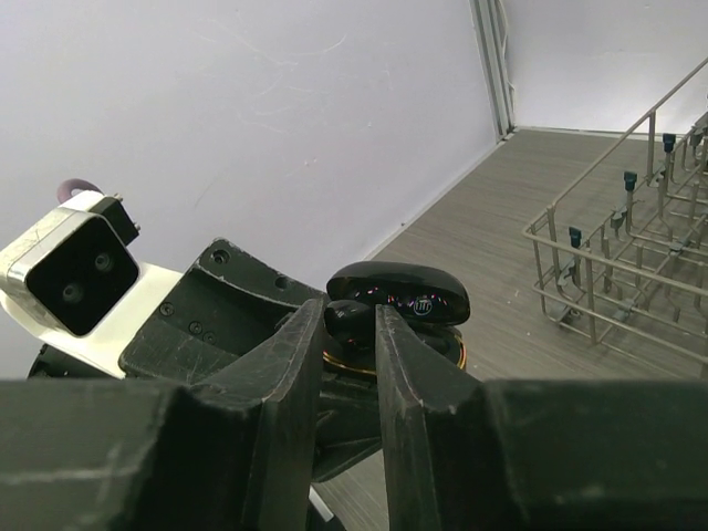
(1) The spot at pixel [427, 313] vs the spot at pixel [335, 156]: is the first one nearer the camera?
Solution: Yes
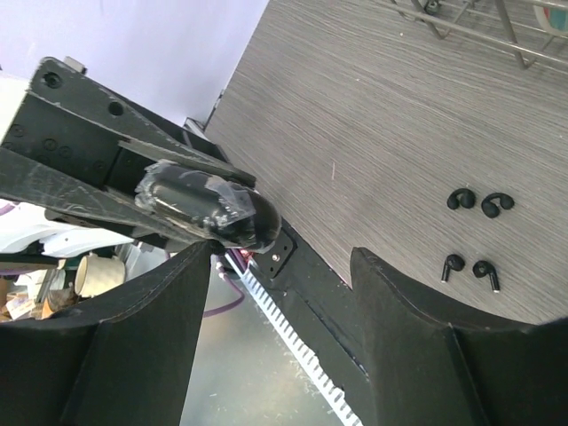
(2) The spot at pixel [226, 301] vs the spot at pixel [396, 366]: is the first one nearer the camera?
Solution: No
